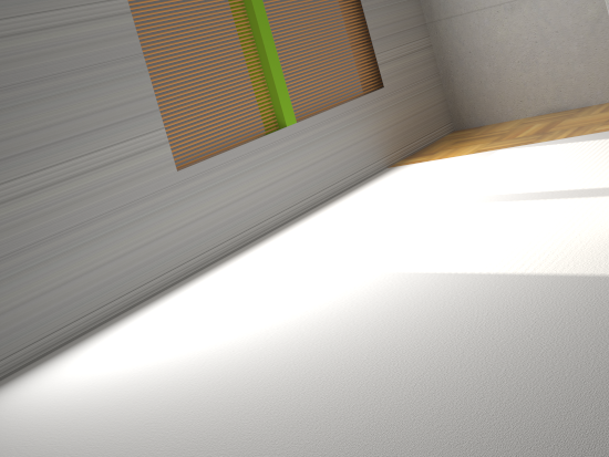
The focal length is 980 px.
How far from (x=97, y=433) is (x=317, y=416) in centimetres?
100

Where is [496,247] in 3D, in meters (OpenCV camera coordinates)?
(0.98, 0.09, 5.01)

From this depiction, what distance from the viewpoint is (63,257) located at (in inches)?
220

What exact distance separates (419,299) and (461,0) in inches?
206

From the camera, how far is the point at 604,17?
8361 millimetres

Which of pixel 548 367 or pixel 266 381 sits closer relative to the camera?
pixel 548 367

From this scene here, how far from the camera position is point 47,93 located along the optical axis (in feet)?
18.4

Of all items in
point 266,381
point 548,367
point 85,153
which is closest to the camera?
point 548,367

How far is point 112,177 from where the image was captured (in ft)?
19.5

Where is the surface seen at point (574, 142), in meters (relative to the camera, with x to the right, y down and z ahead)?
(2.00, -0.64, 7.22)

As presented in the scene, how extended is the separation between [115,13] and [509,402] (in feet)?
12.8

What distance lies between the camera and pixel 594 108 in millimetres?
8473

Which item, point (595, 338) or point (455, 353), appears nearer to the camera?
point (595, 338)

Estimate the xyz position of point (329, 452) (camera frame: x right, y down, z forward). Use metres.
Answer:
(0.08, 0.71, 3.23)

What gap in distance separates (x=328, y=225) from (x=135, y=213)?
1.39 m

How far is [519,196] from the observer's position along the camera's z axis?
5983mm

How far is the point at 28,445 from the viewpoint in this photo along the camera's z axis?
4119mm

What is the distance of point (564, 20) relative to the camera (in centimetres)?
857

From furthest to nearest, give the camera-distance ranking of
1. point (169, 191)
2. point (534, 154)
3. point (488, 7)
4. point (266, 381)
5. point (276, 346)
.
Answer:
point (488, 7) > point (534, 154) > point (169, 191) > point (276, 346) > point (266, 381)

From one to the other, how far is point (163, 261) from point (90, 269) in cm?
59

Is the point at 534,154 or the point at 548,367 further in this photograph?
the point at 534,154

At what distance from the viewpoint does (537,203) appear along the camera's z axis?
224 inches

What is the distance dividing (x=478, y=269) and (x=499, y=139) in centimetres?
375
